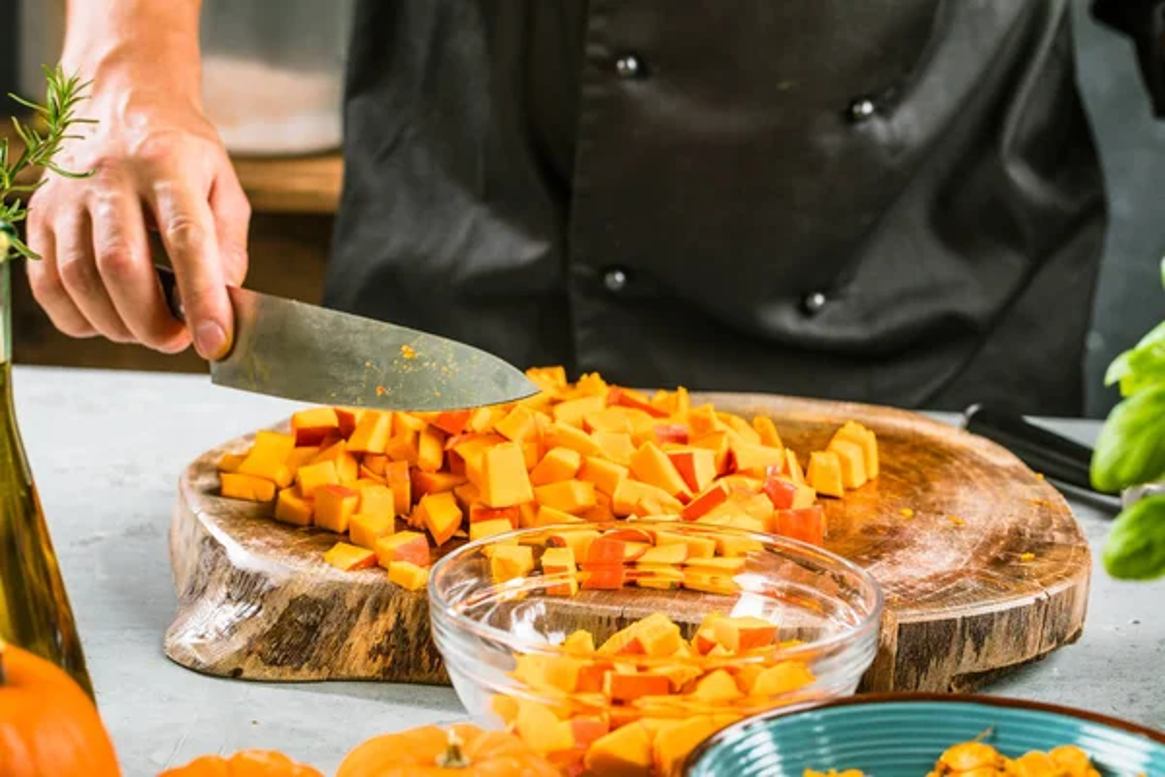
Not the length, the width: how wide is the chef's knife seen at 352,360?
Answer: 43 millimetres.
How long is the wooden cutting board seen at 927,566 in actual size?
Answer: 426 millimetres.
Give an estimate of the distance between the wooden cutting board seen at 927,566 and the chef's knife seen at 352,360.
Answer: 297 millimetres.
Depth estimate for the chef's knife seen at 352,360, please.
Answer: 1122 millimetres.
